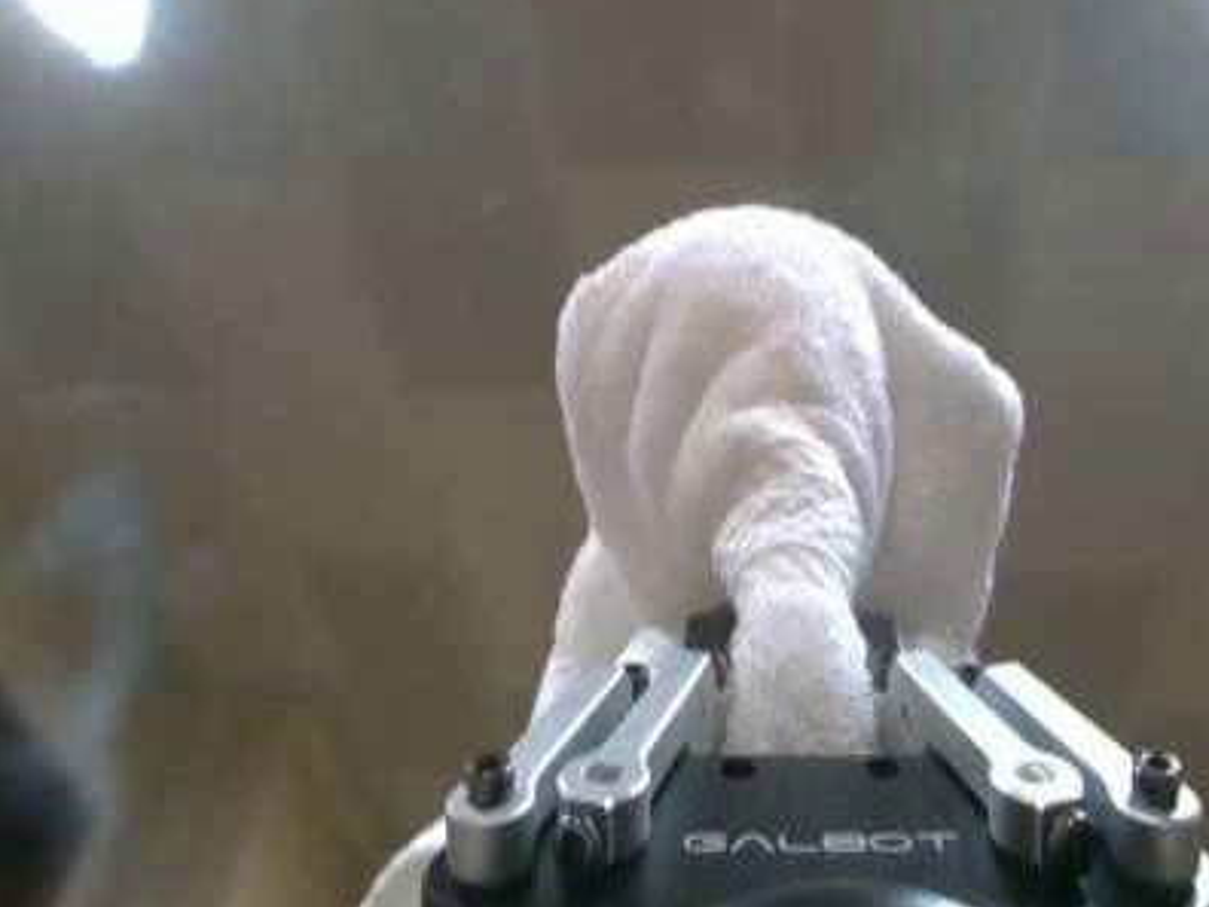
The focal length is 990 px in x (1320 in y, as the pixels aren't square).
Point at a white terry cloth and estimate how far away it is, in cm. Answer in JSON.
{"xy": [792, 447], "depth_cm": 19.2}
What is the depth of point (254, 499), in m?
1.484
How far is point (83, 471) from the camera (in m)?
1.483
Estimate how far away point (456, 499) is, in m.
1.442
